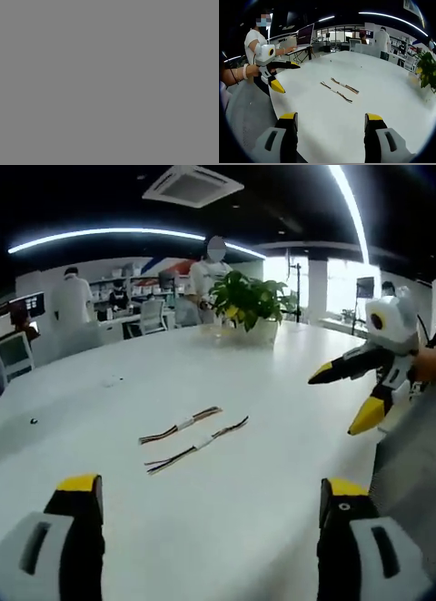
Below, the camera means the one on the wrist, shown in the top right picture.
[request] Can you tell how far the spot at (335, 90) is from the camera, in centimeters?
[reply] roughly 29.8 centimeters
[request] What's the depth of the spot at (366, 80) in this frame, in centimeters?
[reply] roughly 35.1 centimeters
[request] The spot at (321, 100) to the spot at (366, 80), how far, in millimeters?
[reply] roughly 258 millimeters
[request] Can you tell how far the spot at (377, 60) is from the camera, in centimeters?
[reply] roughly 71.8 centimeters
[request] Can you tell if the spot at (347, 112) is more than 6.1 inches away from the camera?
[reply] yep
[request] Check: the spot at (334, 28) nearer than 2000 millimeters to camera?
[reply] nope
